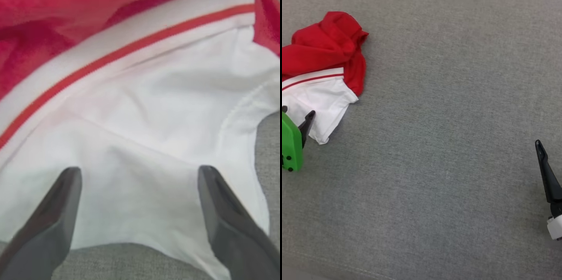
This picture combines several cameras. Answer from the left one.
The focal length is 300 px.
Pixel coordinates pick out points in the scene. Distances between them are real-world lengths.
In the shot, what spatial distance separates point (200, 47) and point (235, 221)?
0.230ft

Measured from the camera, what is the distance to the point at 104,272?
0.139 meters

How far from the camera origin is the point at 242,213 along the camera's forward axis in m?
0.082

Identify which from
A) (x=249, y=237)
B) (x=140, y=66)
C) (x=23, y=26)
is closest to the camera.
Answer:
(x=249, y=237)

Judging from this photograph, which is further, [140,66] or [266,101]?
[266,101]

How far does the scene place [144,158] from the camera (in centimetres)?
11.5

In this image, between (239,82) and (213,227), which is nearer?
(213,227)

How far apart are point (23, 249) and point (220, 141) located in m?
0.097

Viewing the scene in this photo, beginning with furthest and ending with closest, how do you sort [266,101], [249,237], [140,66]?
[266,101]
[140,66]
[249,237]

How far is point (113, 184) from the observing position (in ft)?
0.388

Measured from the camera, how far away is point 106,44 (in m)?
0.115

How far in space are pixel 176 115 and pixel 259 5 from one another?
0.203 ft

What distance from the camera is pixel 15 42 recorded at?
100 mm

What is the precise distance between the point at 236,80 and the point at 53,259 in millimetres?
98

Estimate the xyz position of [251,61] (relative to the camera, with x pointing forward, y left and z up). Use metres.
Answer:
(0.124, -0.046, 0.032)

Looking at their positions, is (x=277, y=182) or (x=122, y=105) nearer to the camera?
(x=122, y=105)

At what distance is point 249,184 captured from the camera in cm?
13.6

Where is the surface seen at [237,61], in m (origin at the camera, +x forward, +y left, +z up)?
(0.122, -0.039, 0.032)

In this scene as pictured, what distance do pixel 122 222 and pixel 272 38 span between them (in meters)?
0.111

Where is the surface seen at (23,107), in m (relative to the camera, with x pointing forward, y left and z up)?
(0.106, 0.043, 0.012)

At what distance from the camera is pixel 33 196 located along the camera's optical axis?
109 mm

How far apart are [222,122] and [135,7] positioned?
6.1cm

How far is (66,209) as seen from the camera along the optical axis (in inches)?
3.28
